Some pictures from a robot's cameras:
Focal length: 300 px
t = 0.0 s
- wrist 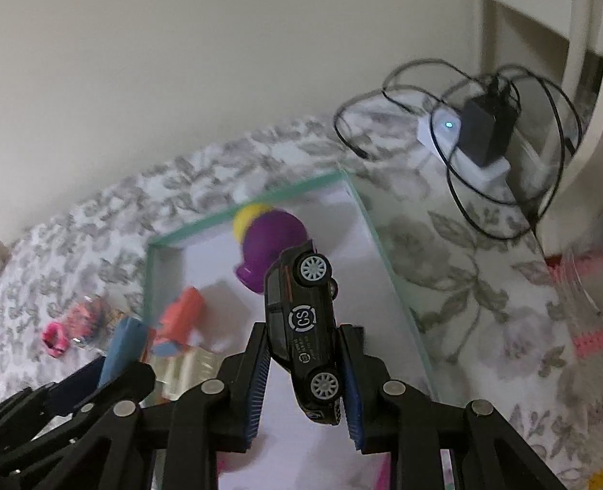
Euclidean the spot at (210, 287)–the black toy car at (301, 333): 20.3 centimeters
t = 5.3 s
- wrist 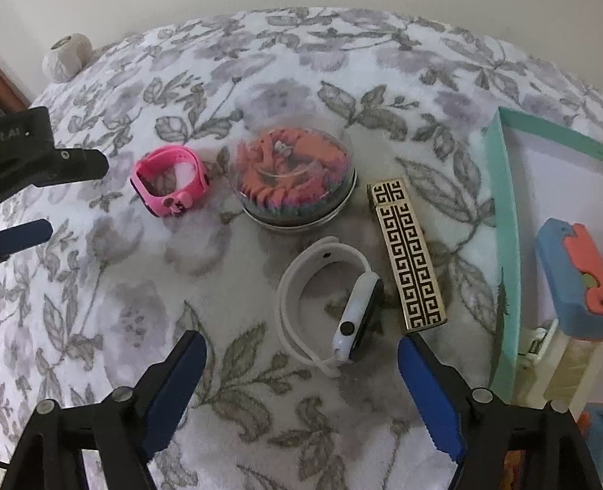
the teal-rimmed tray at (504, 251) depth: 12.6 centimeters
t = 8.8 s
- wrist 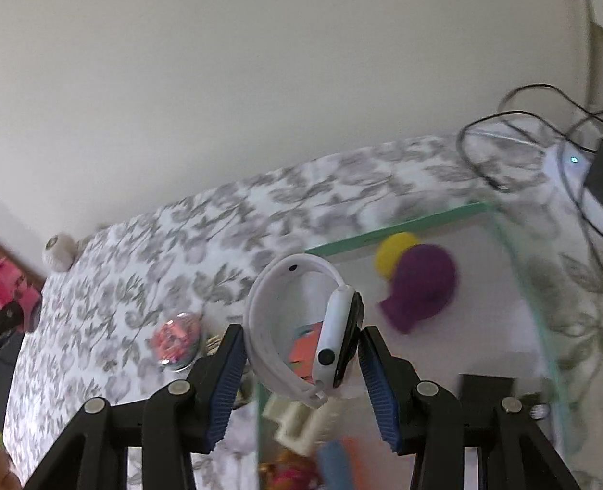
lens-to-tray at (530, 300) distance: 17.2 centimeters
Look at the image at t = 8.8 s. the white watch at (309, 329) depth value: 24.4 centimeters
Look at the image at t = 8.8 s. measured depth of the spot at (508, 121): 30.9 centimeters
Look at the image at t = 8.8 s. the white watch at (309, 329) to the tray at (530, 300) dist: 18.4 centimeters
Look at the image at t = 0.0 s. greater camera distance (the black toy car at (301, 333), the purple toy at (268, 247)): the purple toy
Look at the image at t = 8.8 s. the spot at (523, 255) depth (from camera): 21.7 centimeters
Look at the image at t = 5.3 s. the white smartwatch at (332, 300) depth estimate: 14.6 centimeters
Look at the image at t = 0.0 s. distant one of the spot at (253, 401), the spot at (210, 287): the spot at (210, 287)
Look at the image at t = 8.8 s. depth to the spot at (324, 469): 15.4 centimeters
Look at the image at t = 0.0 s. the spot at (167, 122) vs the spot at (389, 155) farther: the spot at (167, 122)
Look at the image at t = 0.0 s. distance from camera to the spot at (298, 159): 35.1 centimeters
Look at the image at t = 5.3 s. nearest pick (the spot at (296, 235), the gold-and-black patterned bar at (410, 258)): the gold-and-black patterned bar at (410, 258)
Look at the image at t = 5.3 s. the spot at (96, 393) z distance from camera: 14.4 centimeters
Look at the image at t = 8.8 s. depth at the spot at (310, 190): 38.2 centimeters
